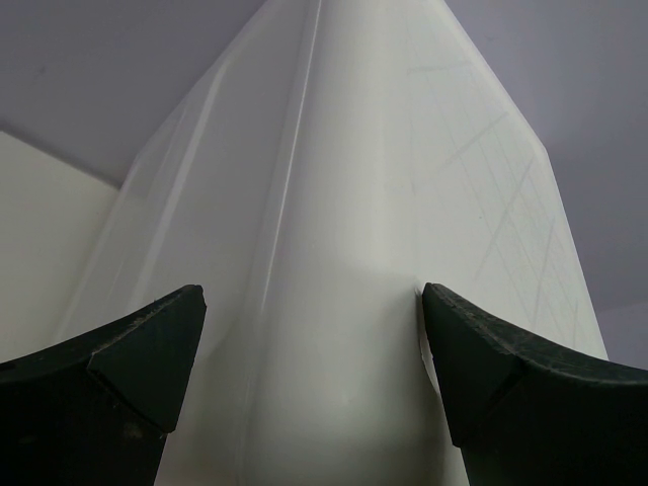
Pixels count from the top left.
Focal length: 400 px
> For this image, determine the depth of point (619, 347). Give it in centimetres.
I'd estimate 71.6 centimetres.
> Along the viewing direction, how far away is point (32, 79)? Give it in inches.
Around 17.4 inches.
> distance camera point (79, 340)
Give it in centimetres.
9.2 centimetres, roughly.
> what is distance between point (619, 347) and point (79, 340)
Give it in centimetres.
Somewhere around 87.5 centimetres.
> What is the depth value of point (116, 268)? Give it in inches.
Point (116, 268) sits about 12.4 inches away.
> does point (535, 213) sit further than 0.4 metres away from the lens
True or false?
False
